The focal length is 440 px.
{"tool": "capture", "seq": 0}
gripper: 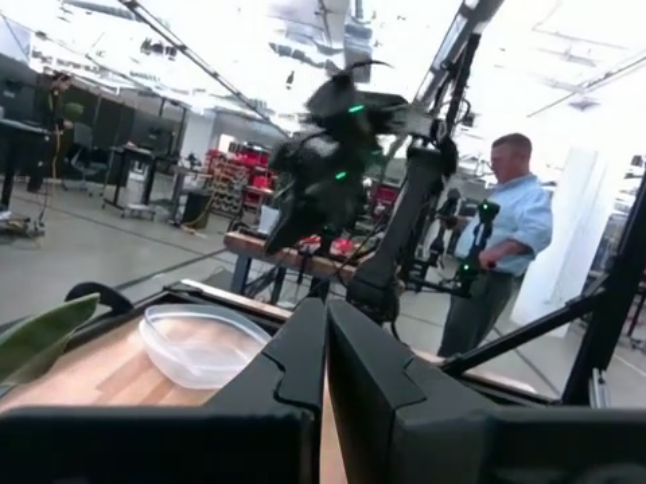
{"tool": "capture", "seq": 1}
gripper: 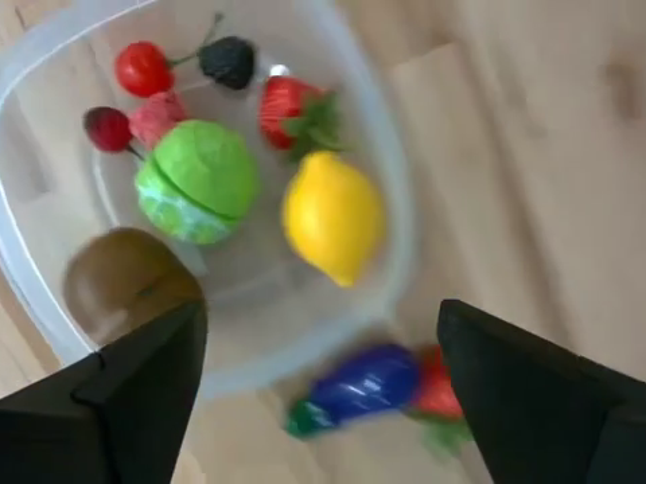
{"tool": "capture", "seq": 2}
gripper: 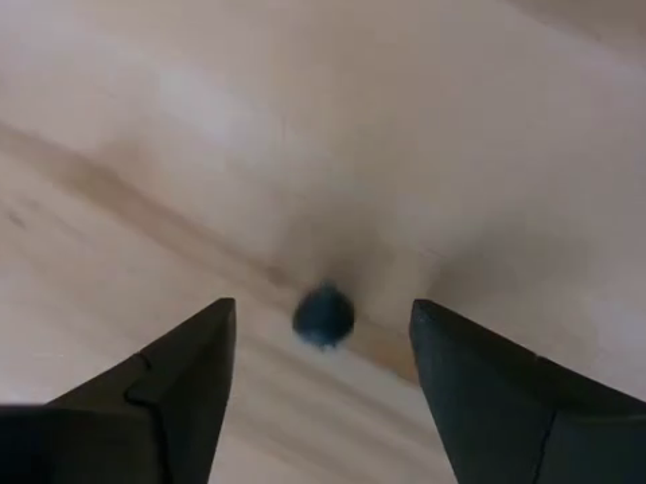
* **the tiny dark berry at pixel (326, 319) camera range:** 0.11 m
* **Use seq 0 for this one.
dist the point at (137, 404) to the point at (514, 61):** 4.90 m
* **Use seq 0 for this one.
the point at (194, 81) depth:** 5.06 m
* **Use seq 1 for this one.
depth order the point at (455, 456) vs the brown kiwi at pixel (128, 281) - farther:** The point at (455, 456)
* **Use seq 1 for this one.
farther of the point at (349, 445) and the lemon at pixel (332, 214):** The point at (349, 445)
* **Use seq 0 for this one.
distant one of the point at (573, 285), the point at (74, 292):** The point at (573, 285)
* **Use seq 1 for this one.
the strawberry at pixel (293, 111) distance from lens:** 0.19 m
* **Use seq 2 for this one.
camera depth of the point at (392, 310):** 0.11 m
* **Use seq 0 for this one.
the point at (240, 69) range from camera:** 5.10 m
